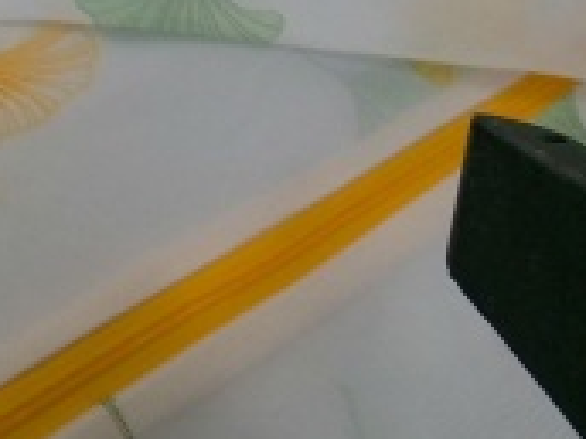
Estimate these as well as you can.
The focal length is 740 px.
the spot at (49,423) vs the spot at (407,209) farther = the spot at (407,209)
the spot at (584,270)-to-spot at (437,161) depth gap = 96 mm
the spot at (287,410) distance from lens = 145 mm
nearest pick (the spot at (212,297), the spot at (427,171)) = the spot at (212,297)
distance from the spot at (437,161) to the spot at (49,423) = 107 mm
